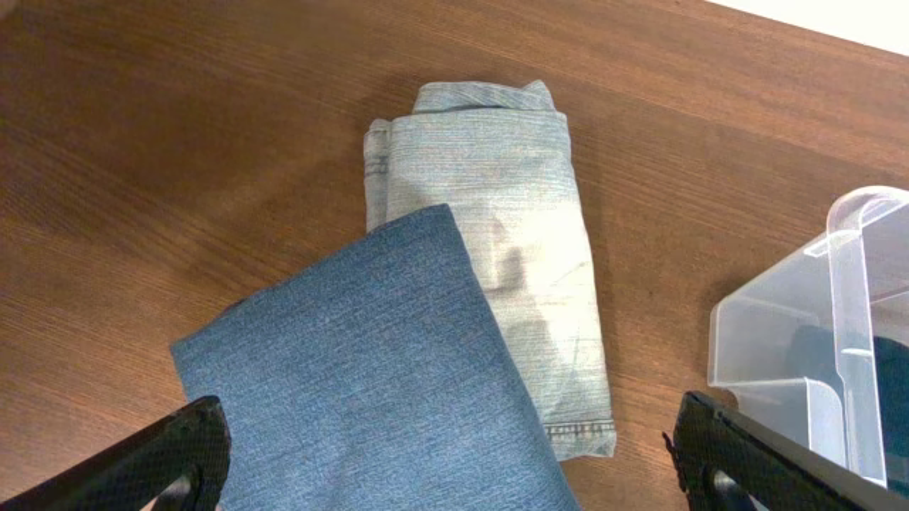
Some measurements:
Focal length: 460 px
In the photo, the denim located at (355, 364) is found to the left of the gripper.
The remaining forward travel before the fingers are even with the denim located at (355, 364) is 11.2 cm.
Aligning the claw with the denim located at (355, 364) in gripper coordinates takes 4.9 cm left and 7.7 cm down.
